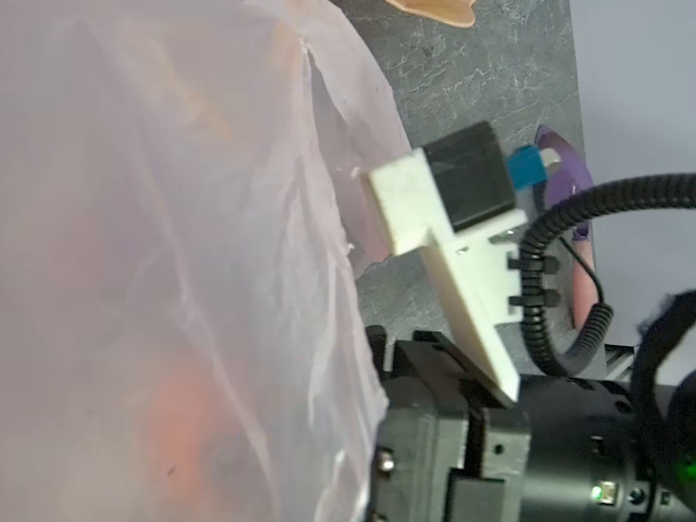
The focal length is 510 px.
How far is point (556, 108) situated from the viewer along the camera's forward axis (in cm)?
59.9

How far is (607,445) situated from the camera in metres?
0.180

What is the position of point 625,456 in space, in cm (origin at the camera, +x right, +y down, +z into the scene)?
(8.6, 5.9, 17.8)

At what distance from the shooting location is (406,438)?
0.463 feet

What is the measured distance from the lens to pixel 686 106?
602mm

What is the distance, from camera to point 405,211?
6.25 inches

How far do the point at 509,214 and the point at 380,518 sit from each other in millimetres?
93

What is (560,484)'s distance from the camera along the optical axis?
6.89 inches

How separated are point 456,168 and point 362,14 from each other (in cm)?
27.1

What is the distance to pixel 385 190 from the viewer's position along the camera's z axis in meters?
0.158

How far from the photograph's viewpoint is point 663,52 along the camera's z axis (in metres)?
0.601

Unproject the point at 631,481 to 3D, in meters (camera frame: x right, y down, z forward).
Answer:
(0.088, 0.066, 0.176)

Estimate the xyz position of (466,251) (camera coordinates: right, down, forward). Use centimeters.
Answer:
(3.5, -0.3, 16.6)

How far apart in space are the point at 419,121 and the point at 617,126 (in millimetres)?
322

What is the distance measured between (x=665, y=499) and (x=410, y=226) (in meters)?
0.116

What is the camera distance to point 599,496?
177mm
